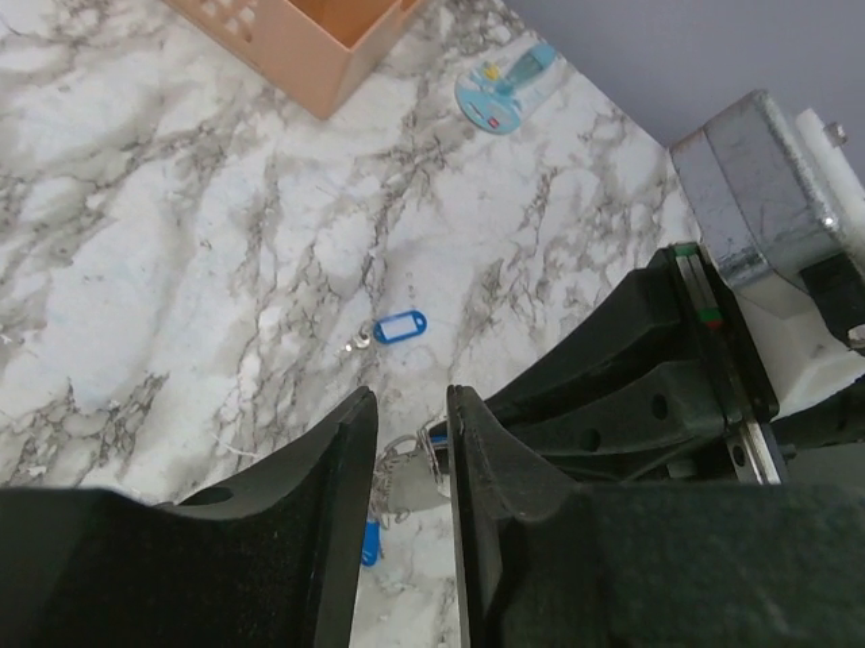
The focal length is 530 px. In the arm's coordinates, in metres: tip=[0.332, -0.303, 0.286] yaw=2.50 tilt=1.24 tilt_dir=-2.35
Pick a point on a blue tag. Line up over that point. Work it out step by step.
Blue tag: at (392, 330)
Spot straight below the gripper: (280, 471)
Offset right in the picture ≈ 0.080 m
Offset up in the picture ≈ 0.116 m
Picture right, in the arm's axes = (cos(yaw), sin(yaw)) = (cos(2.50), sin(2.50)) = (-0.801, 0.598)
Picture up, in the arm's axes = (-sin(yaw), cos(yaw)) = (-0.598, -0.801)
Move = offset right × picture right + offset up × picture up = 0.080 × (-0.801, 0.598) + 0.116 × (-0.598, -0.801) = (-0.133, -0.045) m
Goal = tip + move = (0.332, -0.303) + (-0.133, -0.045) = (0.199, -0.348) m
Length of the move = √((-0.133)² + (-0.045)²) = 0.140 m
Already lined up (within 0.02 m)? 0.140 ≥ 0.02, so no
